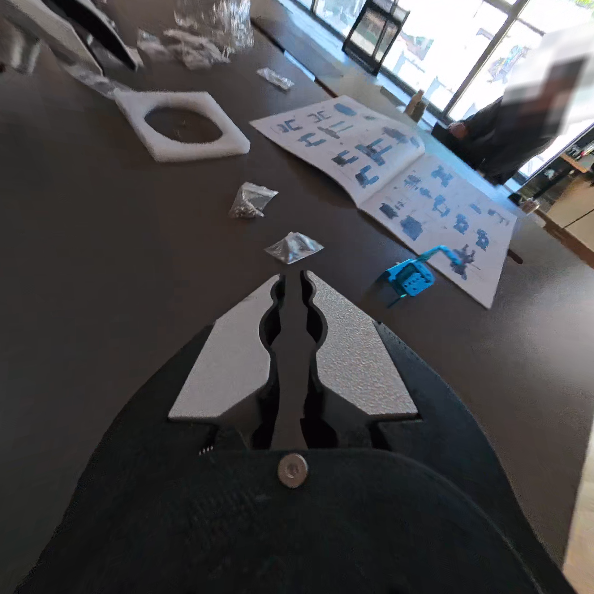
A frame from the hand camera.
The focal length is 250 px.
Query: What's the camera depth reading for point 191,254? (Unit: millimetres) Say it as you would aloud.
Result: two hundred twenty-seven millimetres
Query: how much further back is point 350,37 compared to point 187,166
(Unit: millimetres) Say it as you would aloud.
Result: one thousand nine hundred forty-one millimetres
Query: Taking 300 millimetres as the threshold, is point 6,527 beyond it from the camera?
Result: nope
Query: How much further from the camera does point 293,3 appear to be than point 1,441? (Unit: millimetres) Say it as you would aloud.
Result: three thousand four hundred twenty-eight millimetres
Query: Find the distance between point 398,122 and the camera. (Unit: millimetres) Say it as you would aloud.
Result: four hundred ninety-one millimetres
